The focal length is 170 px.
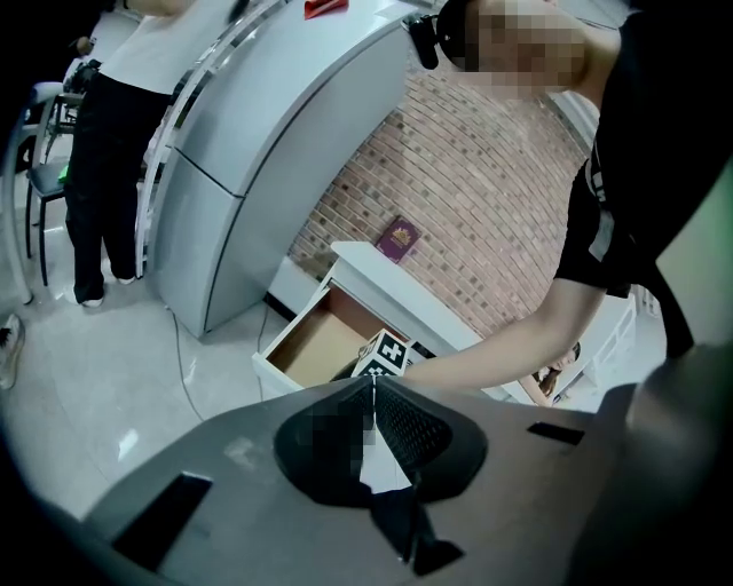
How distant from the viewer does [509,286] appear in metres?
0.945

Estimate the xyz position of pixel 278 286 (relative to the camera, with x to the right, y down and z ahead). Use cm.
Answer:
(-60.5, -4.7, 106.3)

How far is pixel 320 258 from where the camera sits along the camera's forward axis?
1.019 m

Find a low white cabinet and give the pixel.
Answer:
[442, 318]

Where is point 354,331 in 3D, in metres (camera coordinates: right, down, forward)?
(-0.056, 0.129, 0.584)

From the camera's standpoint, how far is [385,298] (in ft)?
1.454

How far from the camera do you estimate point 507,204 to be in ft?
2.611

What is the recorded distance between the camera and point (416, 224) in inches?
35.60

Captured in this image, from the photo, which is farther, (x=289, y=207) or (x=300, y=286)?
(x=300, y=286)

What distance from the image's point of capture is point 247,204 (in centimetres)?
44.4

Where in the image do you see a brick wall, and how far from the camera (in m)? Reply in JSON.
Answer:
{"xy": [480, 196], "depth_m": 0.808}

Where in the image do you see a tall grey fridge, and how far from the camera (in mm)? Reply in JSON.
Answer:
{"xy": [230, 159], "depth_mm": 332}

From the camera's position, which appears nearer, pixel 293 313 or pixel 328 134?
pixel 328 134

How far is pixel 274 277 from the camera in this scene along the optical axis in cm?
104.7

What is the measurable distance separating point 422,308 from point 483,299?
28.97 inches

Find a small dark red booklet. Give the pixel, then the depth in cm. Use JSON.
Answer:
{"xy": [399, 239], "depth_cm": 89.5}

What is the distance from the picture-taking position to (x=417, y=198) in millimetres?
859

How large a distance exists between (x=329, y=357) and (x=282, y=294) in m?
0.773

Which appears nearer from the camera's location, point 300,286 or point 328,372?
point 328,372

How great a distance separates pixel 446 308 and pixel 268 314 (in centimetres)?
110.9

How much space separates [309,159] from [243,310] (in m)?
0.882
